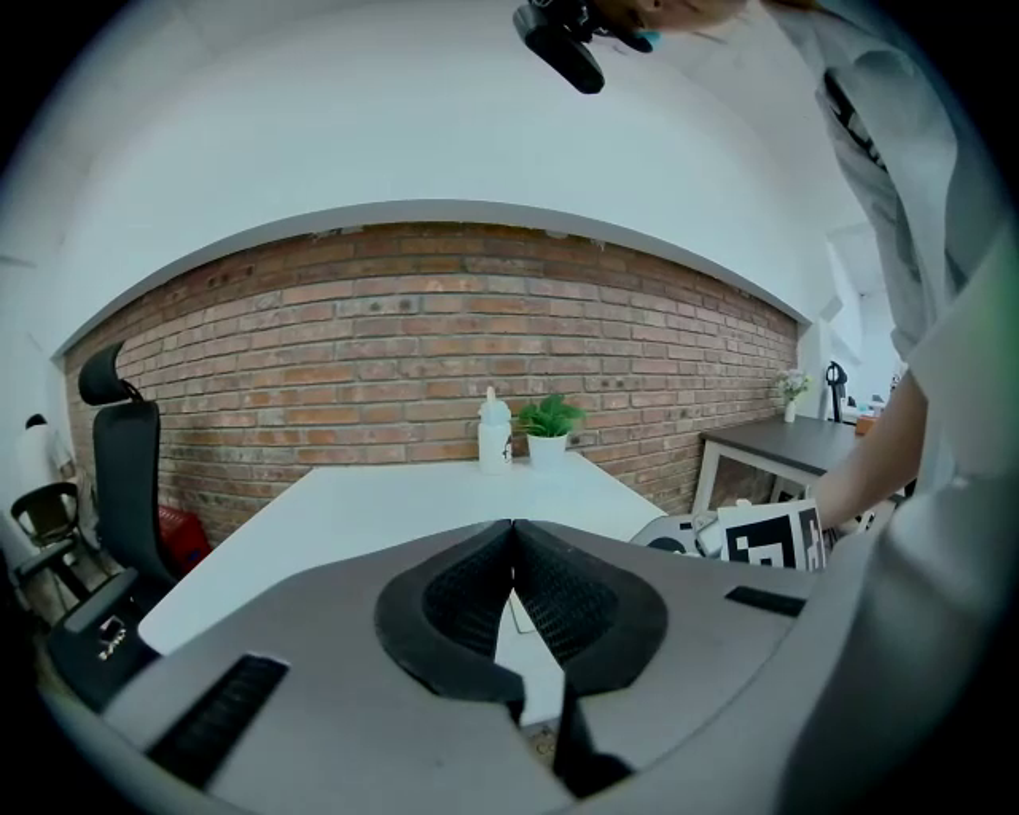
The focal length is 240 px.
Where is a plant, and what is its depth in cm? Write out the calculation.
Position in the image: (550, 421)
Edge pixels: (533, 435), (563, 402)
Size in the image = √((563 - 533)² + (435 - 402)²) = 45 px
Physical size ≈ 11.5 cm
Depth = focal length × physical size / size in the image = 240 × 11.5 / 45 = 61.3 cm
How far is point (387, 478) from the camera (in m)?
0.58
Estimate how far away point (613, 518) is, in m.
0.40
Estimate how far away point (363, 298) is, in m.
0.59
